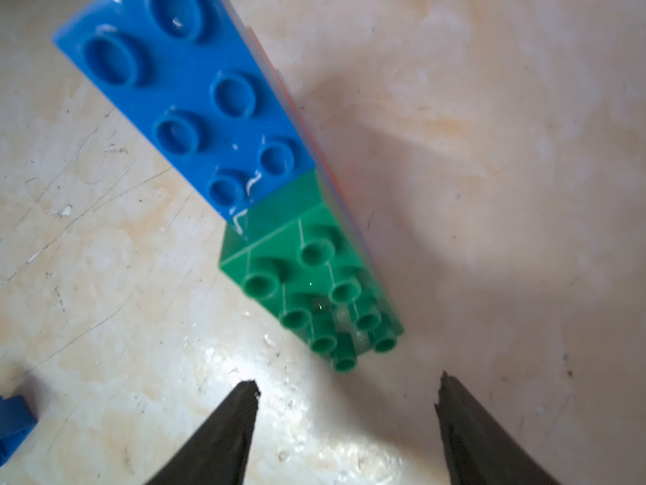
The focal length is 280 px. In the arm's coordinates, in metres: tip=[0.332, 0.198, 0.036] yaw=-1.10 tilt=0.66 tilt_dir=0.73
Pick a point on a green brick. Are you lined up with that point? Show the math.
Green brick: at (293, 260)
Where the gripper would land if lowered straight down: (357, 380)
Gap right in the image ≈ -0.007 m
Gap up in the image ≈ 0.042 m
Image right, in the arm's axes = (cos(yaw), sin(yaw)) = (cos(-1.10), sin(-1.10)) = (0.454, -0.891)
Image up, in the arm's axes = (-sin(yaw), cos(yaw)) = (0.891, 0.454)
Move = gap right × image right + gap up × image up = -0.007 × (0.454, -0.891) + 0.042 × (0.891, 0.454) = (0.034, 0.025) m
Target = tip + move = (0.332, 0.198) + (0.034, 0.025) = (0.366, 0.223) m
Length of the move = √(0.034² + 0.025²) = 0.042 m
Lined up (within 0.02 m)? 0.042 ≥ 0.02, so no
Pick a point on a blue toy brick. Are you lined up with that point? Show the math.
Blue toy brick: at (164, 54)
Where the gripper would land if lowered straight down: (357, 380)
Gap right in the image ≈ -0.026 m
Gap up in the image ≈ 0.078 m
Image right, in the arm's axes = (cos(yaw), sin(yaw)) = (cos(-1.10), sin(-1.10)) = (0.454, -0.891)
Image up, in the arm's axes = (-sin(yaw), cos(yaw)) = (0.891, 0.454)
Move = gap right × image right + gap up × image up = -0.026 × (0.454, -0.891) + 0.078 × (0.891, 0.454) = (0.058, 0.059) m
Target = tip + move = (0.332, 0.198) + (0.058, 0.059) = (0.390, 0.257) m
Length of the move = √(0.058² + 0.059²) = 0.083 m
Lined up (within 0.02 m)? 0.083 ≥ 0.02, so no
